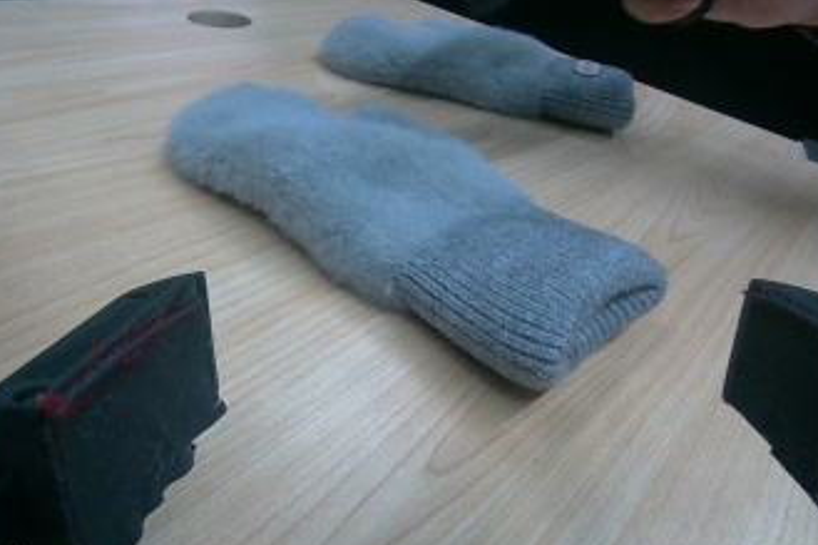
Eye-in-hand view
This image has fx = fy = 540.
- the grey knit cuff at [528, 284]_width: 2.4 inches.
